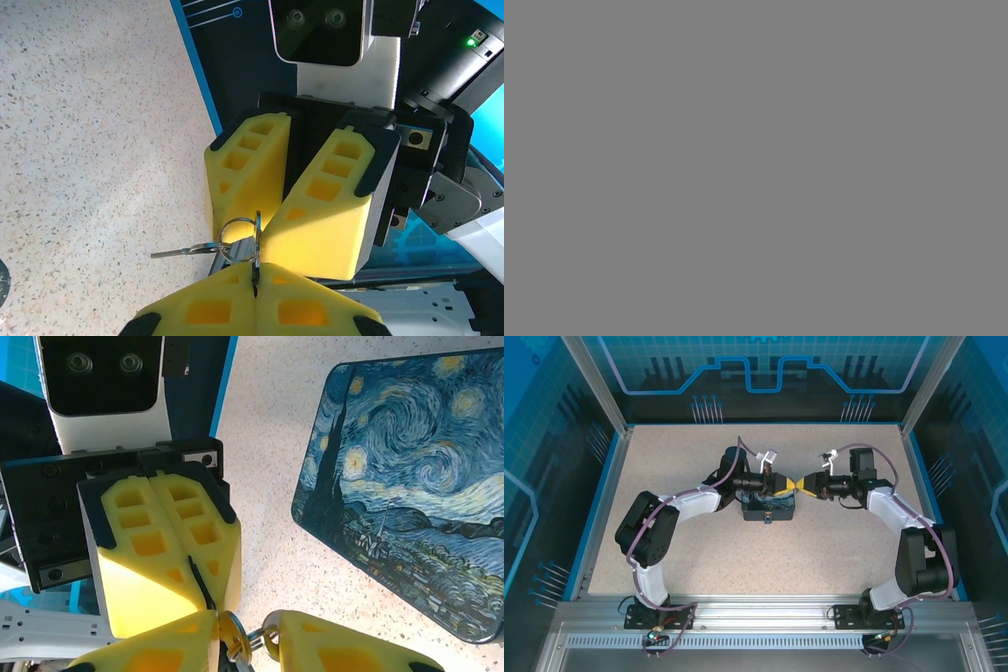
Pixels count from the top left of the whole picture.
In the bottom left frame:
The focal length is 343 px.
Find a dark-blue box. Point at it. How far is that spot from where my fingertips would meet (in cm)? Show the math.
Where the fingertips would meet: at (248, 625), depth ≈ 9.3 cm
Dark-blue box: at (417, 487), depth ≈ 18.1 cm
Forward = object depth - fingertip depth = 18.1 - 9.3 = 8.8 cm
Right of the fingertips ≈ 9.1 cm
Down from the fingertips ≈ -4.0 cm
Straight-line distance = √(forward² + right² + down²) = √(8.8² + 9.1² + (-4.0)²) = 13.3 cm
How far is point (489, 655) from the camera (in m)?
0.21
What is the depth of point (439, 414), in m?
0.17
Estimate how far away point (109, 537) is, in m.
0.11
